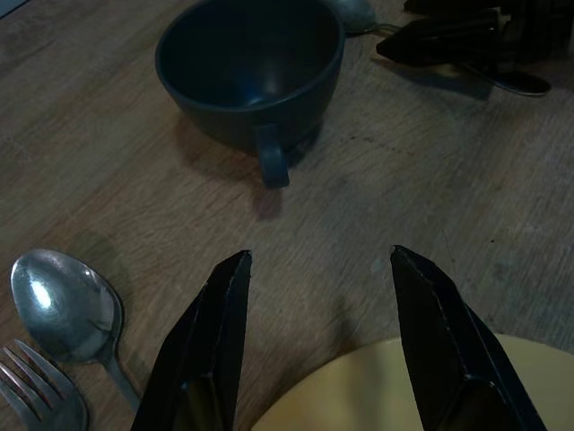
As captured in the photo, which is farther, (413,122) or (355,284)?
(413,122)

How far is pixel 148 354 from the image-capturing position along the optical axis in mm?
174

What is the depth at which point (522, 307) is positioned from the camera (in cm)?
16.7

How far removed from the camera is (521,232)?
0.606 ft

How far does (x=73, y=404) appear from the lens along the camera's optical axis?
16.2 centimetres

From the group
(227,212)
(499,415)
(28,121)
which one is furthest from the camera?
(28,121)

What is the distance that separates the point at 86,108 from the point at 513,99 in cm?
29.1

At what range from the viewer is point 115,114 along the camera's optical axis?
259 mm

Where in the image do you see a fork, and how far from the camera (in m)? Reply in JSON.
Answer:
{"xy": [41, 400], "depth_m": 0.164}

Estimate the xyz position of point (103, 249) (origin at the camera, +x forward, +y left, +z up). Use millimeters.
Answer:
(205, 105, -19)

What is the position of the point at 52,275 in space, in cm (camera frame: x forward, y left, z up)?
(17.7, 11.6, -2.9)

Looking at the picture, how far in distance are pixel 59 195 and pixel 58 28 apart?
0.626 ft

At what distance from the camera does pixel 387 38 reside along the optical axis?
24.5 cm

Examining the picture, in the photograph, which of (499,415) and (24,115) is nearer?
(499,415)

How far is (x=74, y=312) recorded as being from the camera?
173 millimetres

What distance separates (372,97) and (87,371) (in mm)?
223

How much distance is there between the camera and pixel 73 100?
27.2 centimetres

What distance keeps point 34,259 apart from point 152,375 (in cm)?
15.3
